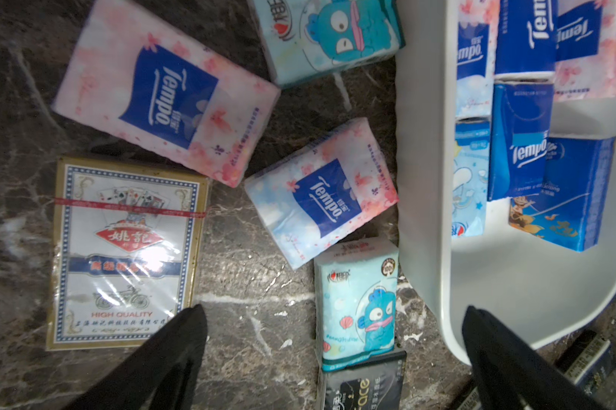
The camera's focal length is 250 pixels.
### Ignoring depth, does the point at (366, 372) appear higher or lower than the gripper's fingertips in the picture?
lower

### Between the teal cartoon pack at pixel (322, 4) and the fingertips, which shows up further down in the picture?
the fingertips

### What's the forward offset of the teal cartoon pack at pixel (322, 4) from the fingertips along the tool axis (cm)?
8.0 cm

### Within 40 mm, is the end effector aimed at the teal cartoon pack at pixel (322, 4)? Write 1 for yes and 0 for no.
0

